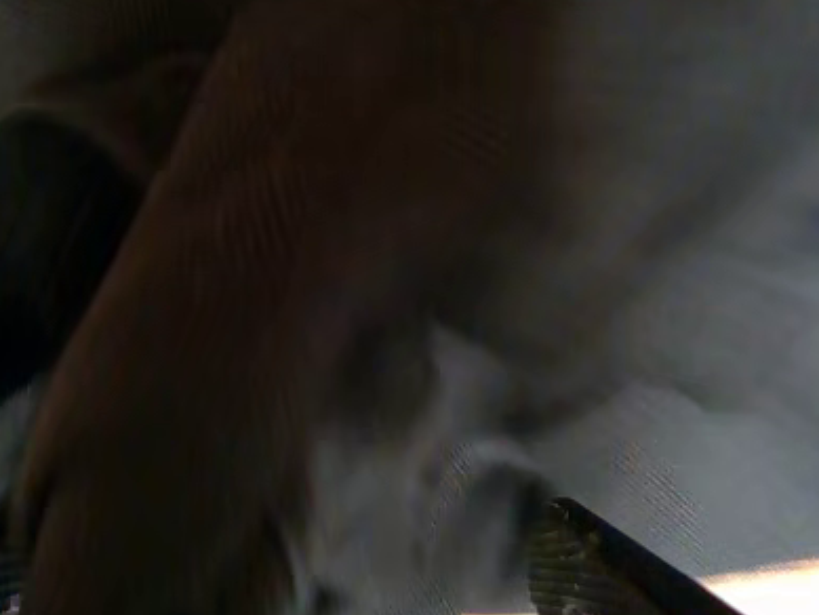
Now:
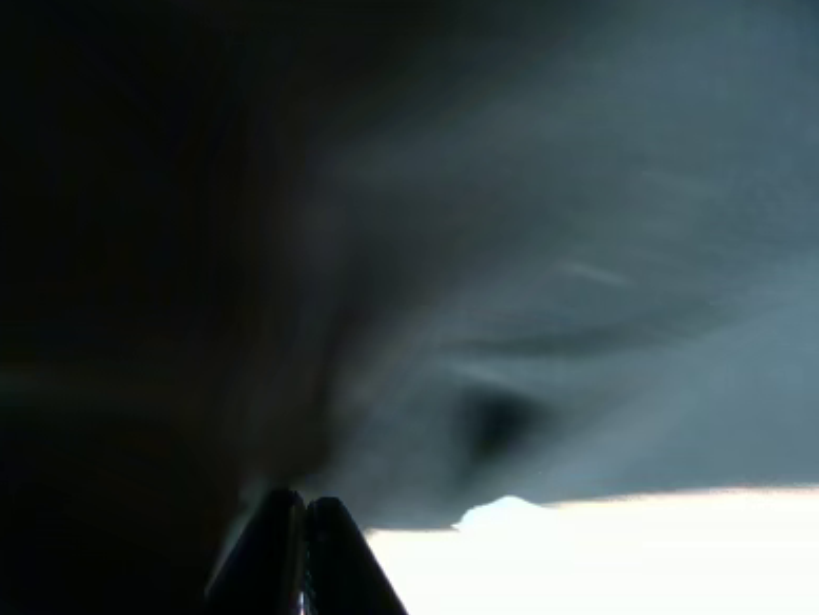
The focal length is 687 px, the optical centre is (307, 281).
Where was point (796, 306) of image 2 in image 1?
out of view
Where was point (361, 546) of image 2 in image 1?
on the gripper
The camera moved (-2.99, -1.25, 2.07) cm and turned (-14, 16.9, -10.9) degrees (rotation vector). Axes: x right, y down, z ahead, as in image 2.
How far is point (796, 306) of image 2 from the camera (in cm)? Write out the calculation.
Same point in image 1: out of view, so can't triangulate
Estimated depth ≈ 11.6 cm
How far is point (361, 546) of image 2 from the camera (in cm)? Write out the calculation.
Same point in image 1: it moves with the camera, so can't triangulate
Estimated depth ≈ 7.5 cm
